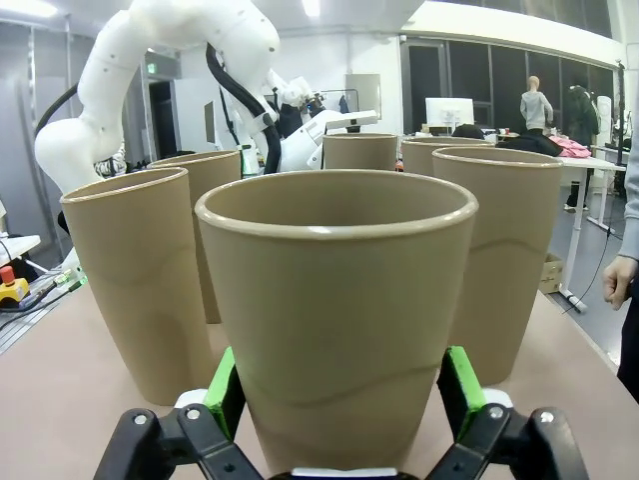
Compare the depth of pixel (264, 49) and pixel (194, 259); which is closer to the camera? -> It's pixel (194, 259).
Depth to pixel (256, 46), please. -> 54.8 cm, roughly.
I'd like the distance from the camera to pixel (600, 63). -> Roughly 490.6 cm.
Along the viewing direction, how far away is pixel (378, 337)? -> The camera is 7.3 cm from pixel (378, 337).
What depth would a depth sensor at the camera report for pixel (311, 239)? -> Roughly 6.3 cm from the viewpoint.
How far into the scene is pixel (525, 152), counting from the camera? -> Roughly 21.7 cm.
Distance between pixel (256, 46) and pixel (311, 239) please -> Best guess: 61.4 cm.
